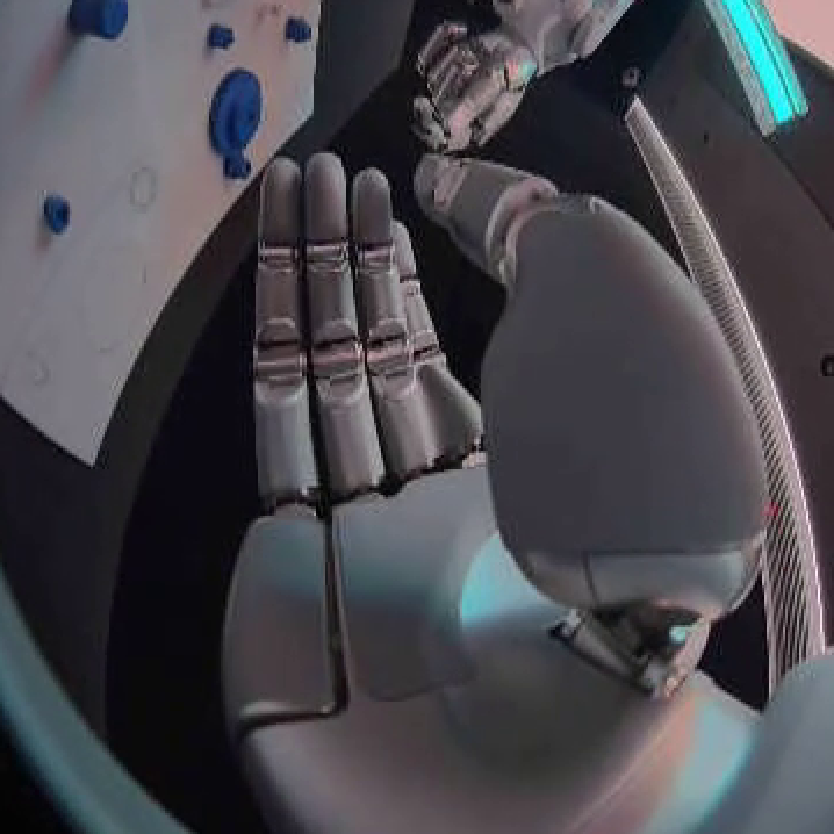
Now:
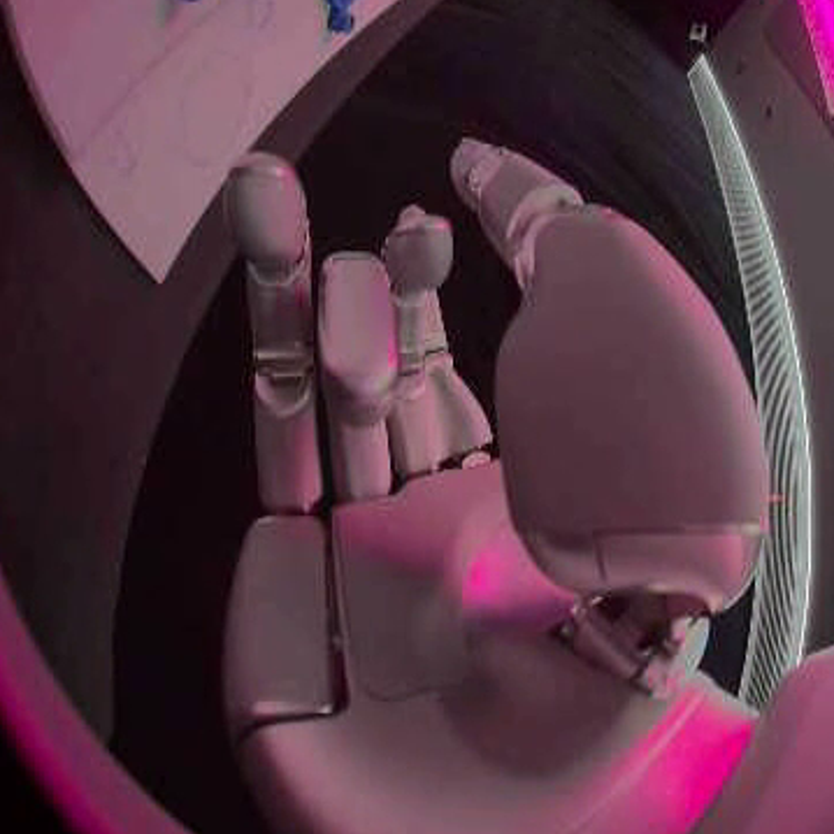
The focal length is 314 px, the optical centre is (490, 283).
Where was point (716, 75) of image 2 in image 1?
[652, 113]
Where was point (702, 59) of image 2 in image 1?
[637, 101]
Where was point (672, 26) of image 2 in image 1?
[603, 78]
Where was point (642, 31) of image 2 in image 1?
[574, 86]
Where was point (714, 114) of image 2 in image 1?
[652, 152]
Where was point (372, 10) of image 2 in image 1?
[274, 144]
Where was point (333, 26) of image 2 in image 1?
[230, 174]
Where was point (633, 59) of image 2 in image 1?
[567, 116]
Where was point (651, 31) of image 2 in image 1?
[583, 84]
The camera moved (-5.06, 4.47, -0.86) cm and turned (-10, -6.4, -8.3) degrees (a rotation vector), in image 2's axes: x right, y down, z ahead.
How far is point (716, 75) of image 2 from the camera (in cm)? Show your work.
Match in image 1: (652, 113)
Lens distortion: too large to triangulate
Estimated depth ≈ 183.9 cm
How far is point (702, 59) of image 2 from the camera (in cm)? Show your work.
Match in image 1: (637, 101)
Lens distortion: too large to triangulate
Estimated depth ≈ 202.3 cm
